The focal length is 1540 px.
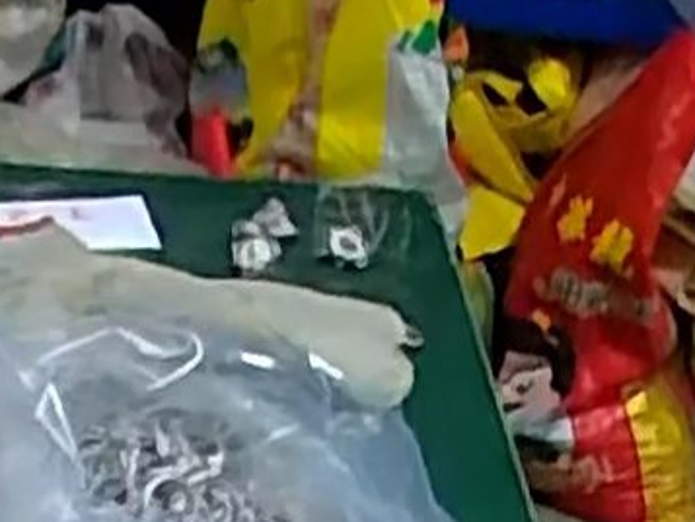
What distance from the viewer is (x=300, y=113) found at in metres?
1.688

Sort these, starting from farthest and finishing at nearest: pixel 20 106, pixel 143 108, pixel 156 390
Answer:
1. pixel 143 108
2. pixel 20 106
3. pixel 156 390

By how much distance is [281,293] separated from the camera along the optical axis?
2.169 ft

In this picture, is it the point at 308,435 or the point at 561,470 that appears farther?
the point at 561,470

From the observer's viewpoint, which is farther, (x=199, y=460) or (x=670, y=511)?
(x=670, y=511)

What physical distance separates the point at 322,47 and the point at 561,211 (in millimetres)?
333

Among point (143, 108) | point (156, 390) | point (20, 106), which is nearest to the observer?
point (156, 390)

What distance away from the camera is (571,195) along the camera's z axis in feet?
5.759

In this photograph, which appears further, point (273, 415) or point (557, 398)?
point (557, 398)

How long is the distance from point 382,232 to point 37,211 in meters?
0.173

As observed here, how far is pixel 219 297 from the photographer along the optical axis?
63.6cm

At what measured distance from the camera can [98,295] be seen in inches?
24.02

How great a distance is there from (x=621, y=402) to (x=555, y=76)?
0.400 m

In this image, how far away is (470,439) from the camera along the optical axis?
0.616 m

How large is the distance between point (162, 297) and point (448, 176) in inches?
40.39

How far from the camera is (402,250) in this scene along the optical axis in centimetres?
76.4

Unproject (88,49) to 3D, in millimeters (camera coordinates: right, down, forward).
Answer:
(-299, -244, 1773)

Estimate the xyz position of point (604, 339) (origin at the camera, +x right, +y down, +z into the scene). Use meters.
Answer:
(0.299, 0.092, 1.803)

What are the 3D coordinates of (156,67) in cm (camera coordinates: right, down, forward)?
(-22.4, -22.7, 180.4)

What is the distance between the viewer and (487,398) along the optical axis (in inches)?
24.93

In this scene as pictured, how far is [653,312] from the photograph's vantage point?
1815 mm

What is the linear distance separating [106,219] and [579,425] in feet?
3.827

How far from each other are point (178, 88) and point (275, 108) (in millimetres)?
156
